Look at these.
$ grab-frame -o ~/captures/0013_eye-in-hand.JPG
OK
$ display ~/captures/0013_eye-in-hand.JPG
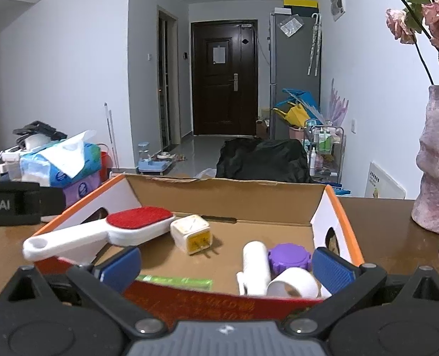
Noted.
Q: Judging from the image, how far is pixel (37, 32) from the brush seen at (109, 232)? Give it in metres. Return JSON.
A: {"estimate_m": 3.6}
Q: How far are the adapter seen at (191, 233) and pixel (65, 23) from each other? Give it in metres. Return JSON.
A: {"estimate_m": 3.3}
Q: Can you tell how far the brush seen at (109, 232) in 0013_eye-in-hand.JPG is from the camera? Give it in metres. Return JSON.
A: {"estimate_m": 0.3}
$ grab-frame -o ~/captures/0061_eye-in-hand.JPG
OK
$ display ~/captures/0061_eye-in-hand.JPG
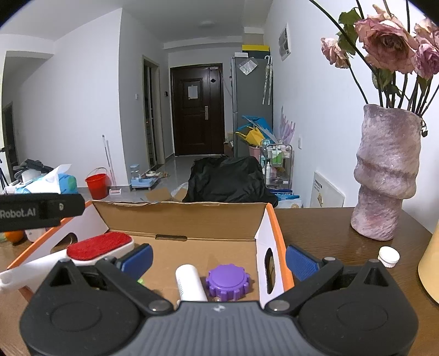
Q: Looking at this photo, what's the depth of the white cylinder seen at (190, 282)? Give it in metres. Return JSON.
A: {"estimate_m": 0.2}
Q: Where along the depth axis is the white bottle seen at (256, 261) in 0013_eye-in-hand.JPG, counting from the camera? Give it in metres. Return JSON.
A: {"estimate_m": 0.3}
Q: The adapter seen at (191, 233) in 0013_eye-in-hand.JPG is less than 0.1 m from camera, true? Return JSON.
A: {"estimate": false}
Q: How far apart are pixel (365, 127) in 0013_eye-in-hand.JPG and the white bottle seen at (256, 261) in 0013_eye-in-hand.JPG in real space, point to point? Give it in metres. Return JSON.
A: {"estimate_m": 1.4}
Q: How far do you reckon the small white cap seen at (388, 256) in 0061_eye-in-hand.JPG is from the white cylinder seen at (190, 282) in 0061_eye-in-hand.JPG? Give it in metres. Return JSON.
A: {"estimate_m": 0.3}
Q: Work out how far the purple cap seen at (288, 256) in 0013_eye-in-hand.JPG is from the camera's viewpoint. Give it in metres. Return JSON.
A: {"estimate_m": 0.3}
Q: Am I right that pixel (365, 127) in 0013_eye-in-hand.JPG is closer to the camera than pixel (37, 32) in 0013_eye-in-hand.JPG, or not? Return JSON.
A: {"estimate": true}
